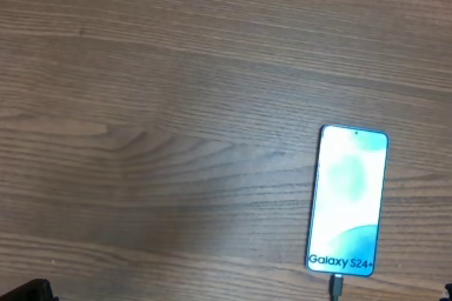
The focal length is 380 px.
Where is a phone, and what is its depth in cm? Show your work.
Position in the image: (346, 207)
Endpoints: (339, 273), (355, 128)
Size in pixels = √((355 - 339)² + (273 - 128)²) = 146 px
True size ≈ 15.6 cm
Distance = focal length × true size / size in pixels = 380 × 15.6 / 146 = 40.6 cm
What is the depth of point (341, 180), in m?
0.41
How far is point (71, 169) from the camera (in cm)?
38.9
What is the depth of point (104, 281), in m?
0.39
